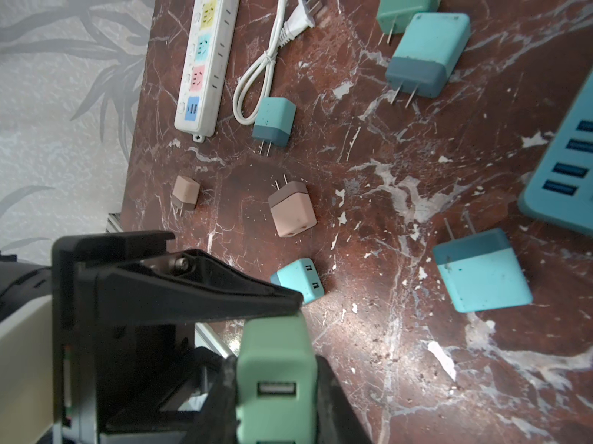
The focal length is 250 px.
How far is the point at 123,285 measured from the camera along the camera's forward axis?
9.3 centimetres

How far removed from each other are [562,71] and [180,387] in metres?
0.29

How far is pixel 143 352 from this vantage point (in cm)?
12.2

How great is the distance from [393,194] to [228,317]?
0.605ft

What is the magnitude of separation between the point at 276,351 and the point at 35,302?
0.11 m

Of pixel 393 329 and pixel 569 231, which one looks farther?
pixel 393 329

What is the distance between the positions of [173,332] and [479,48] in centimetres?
28.2

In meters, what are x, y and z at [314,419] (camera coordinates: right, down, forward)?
(0.005, 0.058, 0.079)

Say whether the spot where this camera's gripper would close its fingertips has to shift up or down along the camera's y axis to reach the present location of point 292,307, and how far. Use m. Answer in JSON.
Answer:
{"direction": "up", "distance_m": 0.018}

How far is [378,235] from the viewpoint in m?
0.24

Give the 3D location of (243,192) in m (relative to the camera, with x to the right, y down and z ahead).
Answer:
(-0.076, -0.038, 0.346)

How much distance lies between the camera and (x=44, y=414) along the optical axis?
0.10 m

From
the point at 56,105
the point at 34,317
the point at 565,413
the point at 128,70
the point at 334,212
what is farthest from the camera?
the point at 128,70

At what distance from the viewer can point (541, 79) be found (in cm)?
18.3

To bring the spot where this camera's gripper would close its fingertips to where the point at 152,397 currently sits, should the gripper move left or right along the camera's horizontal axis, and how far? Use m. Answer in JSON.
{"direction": "left", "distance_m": 0.061}

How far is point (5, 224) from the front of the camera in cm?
51.6

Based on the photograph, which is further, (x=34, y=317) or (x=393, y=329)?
(x=393, y=329)

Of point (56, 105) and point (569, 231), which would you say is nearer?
point (569, 231)

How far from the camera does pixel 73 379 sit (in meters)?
0.10

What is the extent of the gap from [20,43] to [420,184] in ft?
2.53

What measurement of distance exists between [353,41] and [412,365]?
0.944ft

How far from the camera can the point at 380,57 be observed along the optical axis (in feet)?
0.80

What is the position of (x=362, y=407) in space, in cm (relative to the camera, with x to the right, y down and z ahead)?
(6.0, 16.2, 24.0)

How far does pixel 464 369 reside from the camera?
7.86 inches

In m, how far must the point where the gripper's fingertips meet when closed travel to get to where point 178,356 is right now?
0.08

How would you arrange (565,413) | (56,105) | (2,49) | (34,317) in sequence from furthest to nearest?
(56,105) > (2,49) > (565,413) > (34,317)

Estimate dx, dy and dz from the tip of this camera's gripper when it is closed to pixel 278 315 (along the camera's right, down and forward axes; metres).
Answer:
(0.003, -0.015, 0.010)
